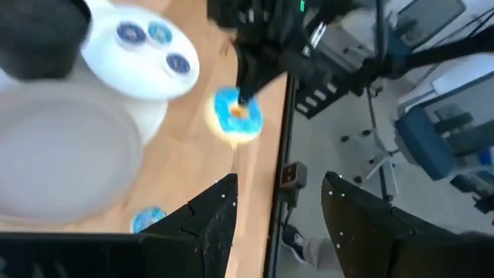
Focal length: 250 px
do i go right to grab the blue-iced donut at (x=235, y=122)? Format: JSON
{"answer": false}
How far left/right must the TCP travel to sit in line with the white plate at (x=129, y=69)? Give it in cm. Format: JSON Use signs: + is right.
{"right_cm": -21.4}
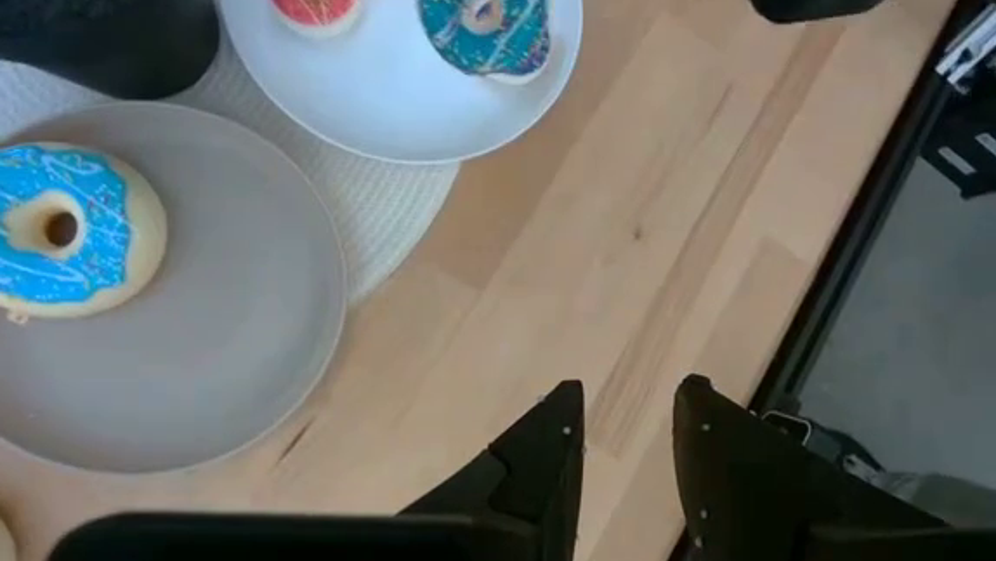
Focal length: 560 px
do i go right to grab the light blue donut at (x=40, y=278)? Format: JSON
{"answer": false}
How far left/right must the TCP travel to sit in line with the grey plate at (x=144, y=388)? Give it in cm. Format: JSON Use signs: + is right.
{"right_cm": -22.7}
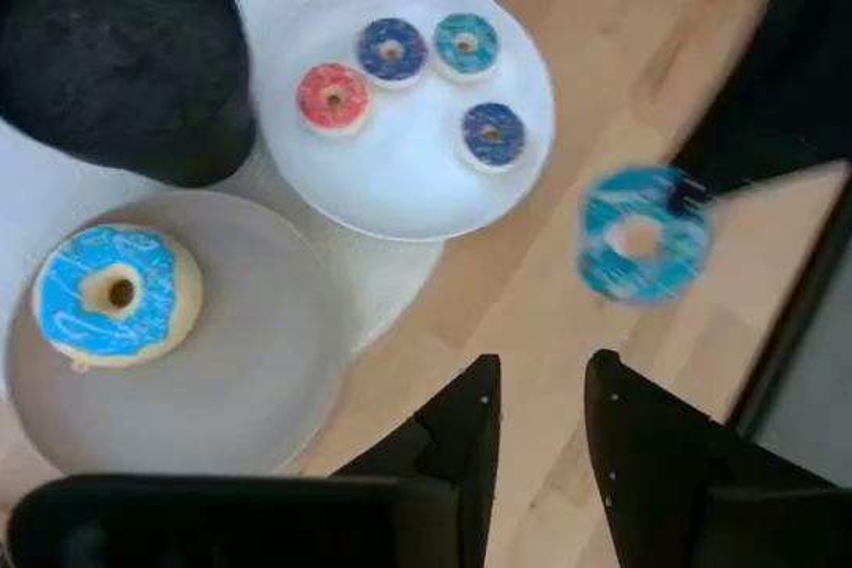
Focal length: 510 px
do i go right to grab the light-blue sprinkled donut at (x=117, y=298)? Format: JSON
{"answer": false}
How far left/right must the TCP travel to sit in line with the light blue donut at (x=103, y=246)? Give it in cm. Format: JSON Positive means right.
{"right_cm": -22.6}
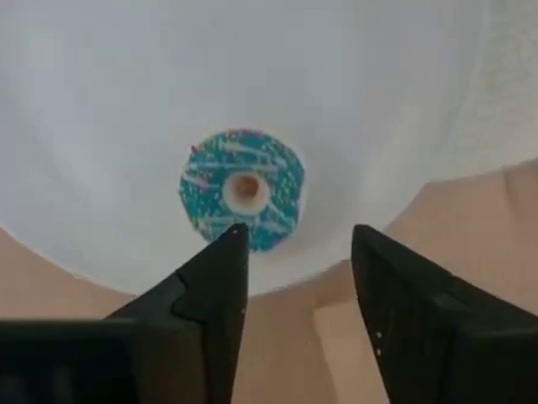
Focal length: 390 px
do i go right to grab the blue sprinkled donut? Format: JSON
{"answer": false}
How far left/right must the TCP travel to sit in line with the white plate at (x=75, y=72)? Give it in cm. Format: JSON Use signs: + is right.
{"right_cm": -8.4}
